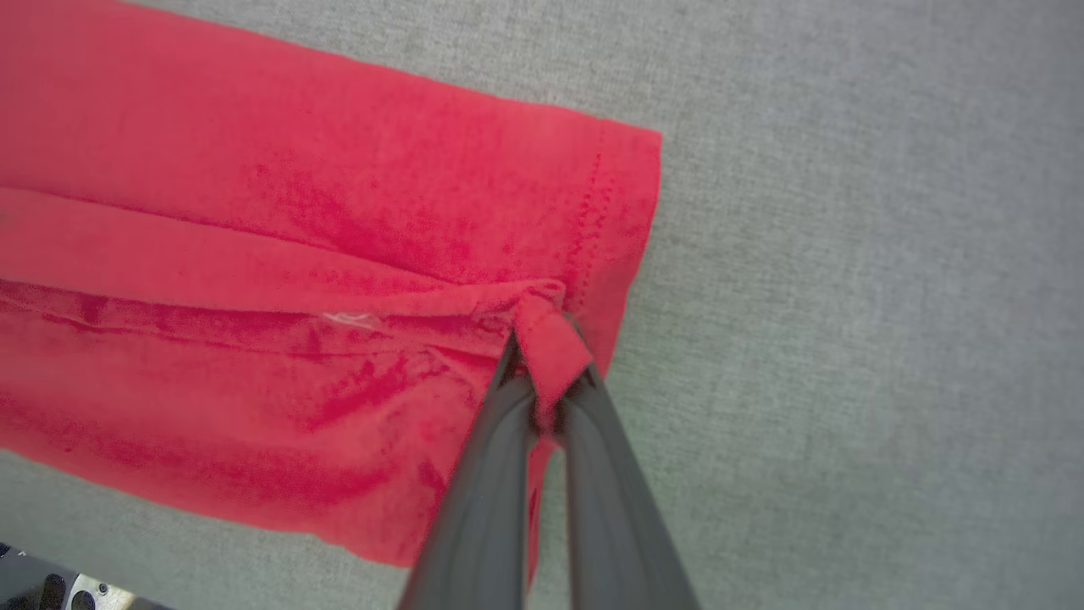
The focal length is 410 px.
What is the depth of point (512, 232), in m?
0.114
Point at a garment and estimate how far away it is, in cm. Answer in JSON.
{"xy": [295, 217], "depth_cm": 11.4}
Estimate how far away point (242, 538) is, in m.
0.121
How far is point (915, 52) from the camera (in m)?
0.124
